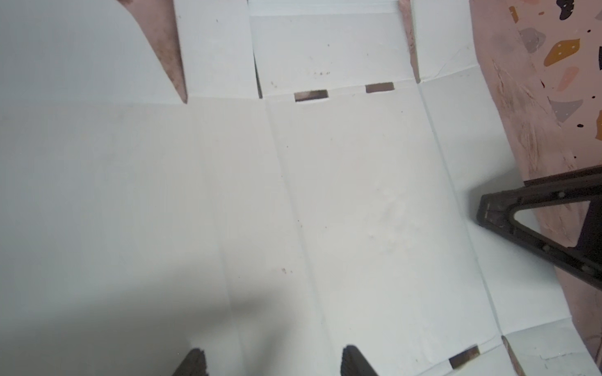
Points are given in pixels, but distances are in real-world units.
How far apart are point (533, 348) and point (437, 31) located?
0.647ft

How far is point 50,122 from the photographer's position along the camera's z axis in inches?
3.51

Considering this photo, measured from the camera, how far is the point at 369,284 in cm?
14.3

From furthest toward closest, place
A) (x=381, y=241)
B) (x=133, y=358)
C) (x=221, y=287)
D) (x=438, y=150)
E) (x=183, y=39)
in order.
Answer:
1. (x=438, y=150)
2. (x=381, y=241)
3. (x=183, y=39)
4. (x=221, y=287)
5. (x=133, y=358)

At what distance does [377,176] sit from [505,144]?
0.112m

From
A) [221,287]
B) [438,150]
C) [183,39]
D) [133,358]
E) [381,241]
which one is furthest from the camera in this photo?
[438,150]

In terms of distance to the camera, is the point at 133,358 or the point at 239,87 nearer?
the point at 133,358

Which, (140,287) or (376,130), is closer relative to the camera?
(140,287)

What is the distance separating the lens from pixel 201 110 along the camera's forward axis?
0.123 meters

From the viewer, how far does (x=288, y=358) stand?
11.4 centimetres

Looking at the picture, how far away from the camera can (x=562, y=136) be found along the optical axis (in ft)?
1.412

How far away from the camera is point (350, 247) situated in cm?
14.4

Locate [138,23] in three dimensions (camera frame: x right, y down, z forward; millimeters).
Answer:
(-71, -66, 118)

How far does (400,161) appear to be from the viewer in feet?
0.574

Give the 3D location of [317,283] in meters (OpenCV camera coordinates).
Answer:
(0.007, 0.043, 0.131)

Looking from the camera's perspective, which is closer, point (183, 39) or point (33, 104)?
point (33, 104)

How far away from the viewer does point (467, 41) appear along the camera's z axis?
21.7 centimetres

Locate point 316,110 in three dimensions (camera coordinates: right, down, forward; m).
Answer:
(0.008, -0.039, 0.157)

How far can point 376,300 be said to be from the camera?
143 mm

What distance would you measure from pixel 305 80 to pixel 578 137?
1.784ft

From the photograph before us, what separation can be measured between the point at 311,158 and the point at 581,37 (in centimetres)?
54.9

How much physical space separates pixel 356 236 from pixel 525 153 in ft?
0.952
